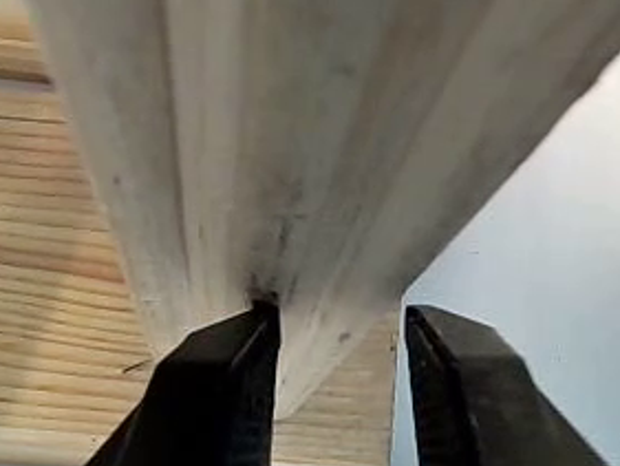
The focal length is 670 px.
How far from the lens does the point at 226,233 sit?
85mm

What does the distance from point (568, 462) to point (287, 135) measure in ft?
0.137

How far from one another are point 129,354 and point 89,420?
23mm

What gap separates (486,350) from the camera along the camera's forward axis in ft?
0.240

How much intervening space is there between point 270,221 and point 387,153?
0.060ft

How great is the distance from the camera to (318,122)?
0.066m

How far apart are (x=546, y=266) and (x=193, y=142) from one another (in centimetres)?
21.9

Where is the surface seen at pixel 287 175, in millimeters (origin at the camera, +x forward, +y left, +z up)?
(73, 2, 6)

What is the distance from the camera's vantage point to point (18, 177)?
24.1cm

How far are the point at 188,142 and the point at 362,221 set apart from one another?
2.2 centimetres

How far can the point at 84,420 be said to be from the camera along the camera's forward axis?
0.633 feet

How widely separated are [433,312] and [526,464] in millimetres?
23

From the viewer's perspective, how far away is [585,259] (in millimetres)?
266

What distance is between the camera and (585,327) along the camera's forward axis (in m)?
0.249

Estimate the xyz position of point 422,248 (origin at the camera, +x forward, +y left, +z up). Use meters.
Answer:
(0.085, -0.014, -0.002)

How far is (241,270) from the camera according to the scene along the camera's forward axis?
9.4 centimetres

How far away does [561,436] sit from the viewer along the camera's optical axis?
6.4 cm

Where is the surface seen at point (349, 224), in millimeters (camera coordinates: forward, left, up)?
(80, -5, 1)
